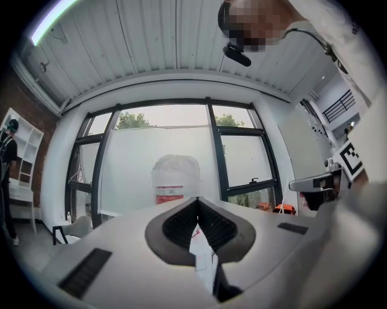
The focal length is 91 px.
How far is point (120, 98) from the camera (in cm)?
116.2
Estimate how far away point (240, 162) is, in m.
1.122
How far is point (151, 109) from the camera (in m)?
1.362
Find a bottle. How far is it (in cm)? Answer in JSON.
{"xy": [175, 178], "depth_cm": 41.1}
